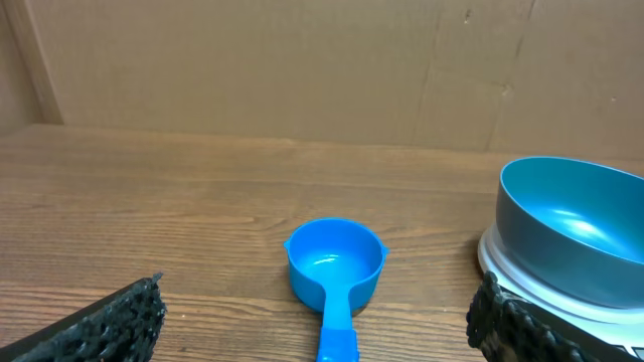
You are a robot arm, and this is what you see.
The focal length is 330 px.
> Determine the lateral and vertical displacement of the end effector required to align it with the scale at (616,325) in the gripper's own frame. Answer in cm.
Right by 23.4 centimetres / down by 14.4 centimetres.
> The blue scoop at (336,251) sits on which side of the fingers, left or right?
Right.
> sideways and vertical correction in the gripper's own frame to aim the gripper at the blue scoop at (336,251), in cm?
Right by 1.4 centimetres / down by 13.9 centimetres.
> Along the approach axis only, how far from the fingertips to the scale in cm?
11.2 centimetres.
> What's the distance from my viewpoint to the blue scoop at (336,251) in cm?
33.4 centimetres.
